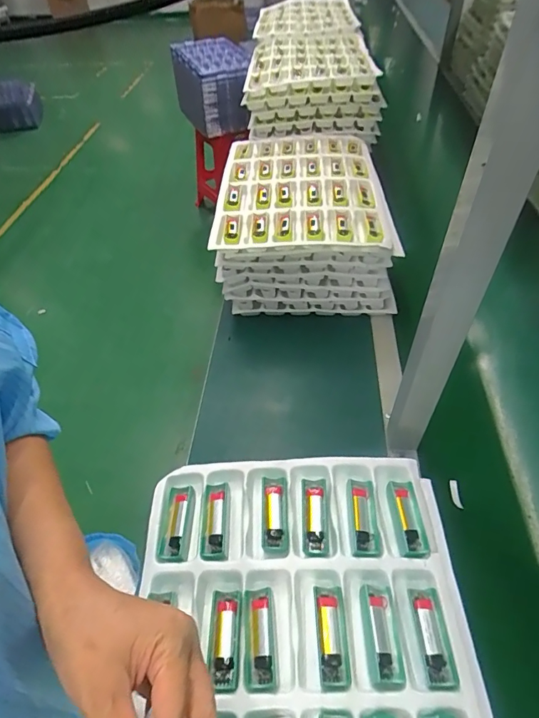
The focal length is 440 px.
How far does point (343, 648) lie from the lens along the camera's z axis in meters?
0.41

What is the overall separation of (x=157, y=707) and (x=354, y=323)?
0.71 metres

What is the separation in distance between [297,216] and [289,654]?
67.3 cm

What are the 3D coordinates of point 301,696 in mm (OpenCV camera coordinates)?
(28, 295, 381)

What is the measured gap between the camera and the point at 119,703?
0.23 meters

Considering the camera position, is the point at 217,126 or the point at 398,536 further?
the point at 217,126

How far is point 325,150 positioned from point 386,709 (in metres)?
1.02

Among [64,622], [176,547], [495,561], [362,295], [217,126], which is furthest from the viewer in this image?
[217,126]

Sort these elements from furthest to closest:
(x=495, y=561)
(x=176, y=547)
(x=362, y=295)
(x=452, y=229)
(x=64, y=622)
1. (x=495, y=561)
2. (x=362, y=295)
3. (x=452, y=229)
4. (x=176, y=547)
5. (x=64, y=622)

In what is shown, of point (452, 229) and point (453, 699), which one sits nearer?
point (453, 699)

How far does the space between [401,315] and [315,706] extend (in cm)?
81.7

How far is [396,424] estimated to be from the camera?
0.61m

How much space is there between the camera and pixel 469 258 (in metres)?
0.41

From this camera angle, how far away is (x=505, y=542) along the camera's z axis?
0.90m

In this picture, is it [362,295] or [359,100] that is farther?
[359,100]

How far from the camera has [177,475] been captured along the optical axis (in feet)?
1.73

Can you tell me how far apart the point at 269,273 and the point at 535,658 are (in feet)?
2.82

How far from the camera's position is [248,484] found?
0.51m

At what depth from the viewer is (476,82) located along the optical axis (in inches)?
67.09

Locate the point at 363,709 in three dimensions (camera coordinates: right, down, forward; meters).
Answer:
(0.081, 0.301, 0.375)

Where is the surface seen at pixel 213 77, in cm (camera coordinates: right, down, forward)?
(-28.5, -143.1, 222.1)

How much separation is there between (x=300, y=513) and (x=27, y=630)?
0.29 meters

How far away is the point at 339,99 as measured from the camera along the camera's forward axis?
1.03 m
